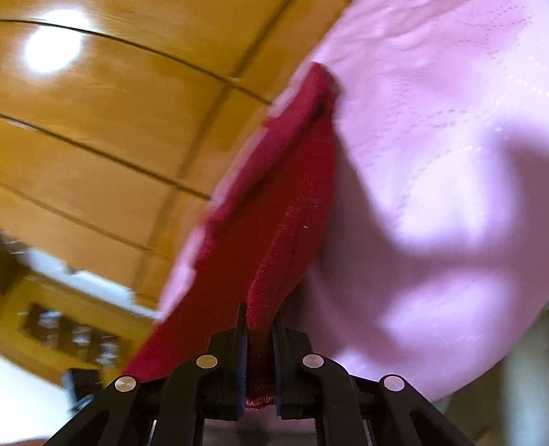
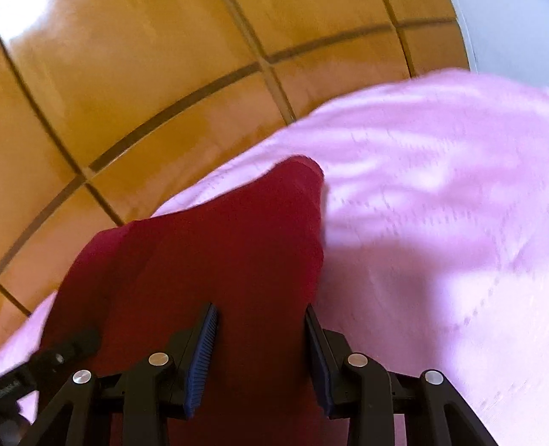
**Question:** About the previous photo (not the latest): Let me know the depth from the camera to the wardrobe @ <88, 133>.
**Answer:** 66.5 cm, roughly.

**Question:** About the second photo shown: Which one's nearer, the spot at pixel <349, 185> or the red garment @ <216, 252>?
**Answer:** The red garment @ <216, 252> is nearer.

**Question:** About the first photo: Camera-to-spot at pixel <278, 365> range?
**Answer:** That's 7.4 cm.

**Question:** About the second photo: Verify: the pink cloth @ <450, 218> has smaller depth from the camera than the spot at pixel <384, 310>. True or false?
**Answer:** false

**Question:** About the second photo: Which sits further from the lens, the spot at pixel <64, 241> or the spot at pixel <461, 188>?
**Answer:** The spot at pixel <64, 241>, I'd say.

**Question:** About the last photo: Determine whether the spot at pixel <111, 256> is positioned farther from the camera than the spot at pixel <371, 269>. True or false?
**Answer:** true

